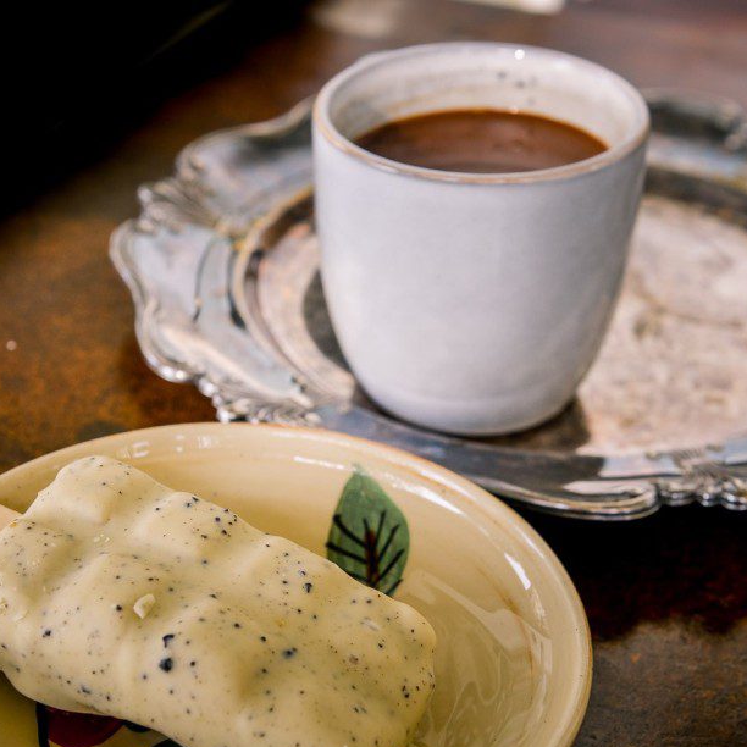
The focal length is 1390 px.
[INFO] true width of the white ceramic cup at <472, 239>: 7.7 centimetres
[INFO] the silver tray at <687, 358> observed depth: 40.5 centimetres
